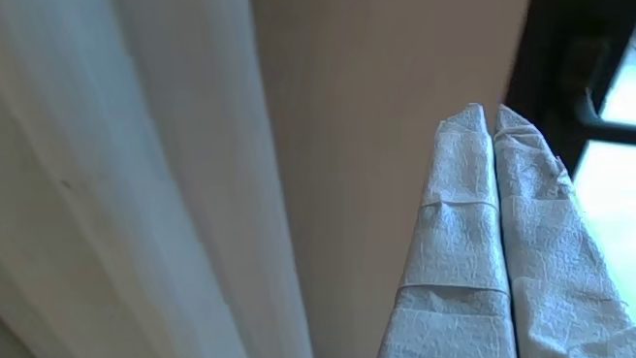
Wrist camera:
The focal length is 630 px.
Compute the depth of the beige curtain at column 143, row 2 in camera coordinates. roughly 12.2 inches
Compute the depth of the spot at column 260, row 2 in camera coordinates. roughly 15.6 inches
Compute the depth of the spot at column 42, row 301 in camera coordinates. roughly 16.4 inches
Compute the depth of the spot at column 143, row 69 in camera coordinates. roughly 13.1 inches
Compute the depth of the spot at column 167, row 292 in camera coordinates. roughly 16.1 inches
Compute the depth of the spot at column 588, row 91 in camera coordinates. roughly 19.6 inches
